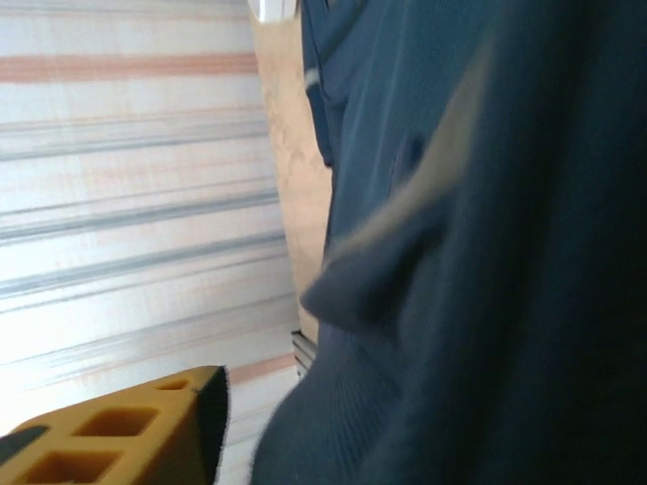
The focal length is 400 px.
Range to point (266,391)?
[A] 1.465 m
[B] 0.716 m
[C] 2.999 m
[B] 0.716 m

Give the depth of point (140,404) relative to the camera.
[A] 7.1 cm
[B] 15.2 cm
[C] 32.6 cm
[A] 7.1 cm

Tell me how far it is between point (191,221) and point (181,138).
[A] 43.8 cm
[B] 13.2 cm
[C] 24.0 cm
[B] 13.2 cm

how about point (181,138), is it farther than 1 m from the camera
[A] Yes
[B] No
[B] No

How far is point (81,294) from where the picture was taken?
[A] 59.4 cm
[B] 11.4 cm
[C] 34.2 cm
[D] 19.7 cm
[A] 59.4 cm

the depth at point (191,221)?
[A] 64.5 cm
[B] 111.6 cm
[A] 64.5 cm

